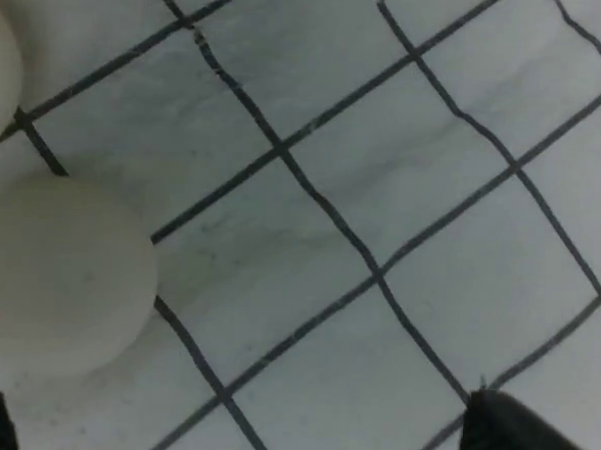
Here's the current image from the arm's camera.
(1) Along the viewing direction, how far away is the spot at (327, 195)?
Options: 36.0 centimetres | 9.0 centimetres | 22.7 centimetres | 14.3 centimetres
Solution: 22.7 centimetres
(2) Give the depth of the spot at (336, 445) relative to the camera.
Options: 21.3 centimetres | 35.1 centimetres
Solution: 21.3 centimetres
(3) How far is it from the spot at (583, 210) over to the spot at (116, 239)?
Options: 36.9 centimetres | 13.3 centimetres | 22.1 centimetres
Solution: 13.3 centimetres
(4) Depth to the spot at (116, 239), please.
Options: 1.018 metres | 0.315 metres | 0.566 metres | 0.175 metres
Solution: 0.175 metres
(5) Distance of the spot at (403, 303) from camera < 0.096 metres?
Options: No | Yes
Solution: No
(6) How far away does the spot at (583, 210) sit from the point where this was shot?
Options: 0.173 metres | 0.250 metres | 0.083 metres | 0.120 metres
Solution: 0.250 metres
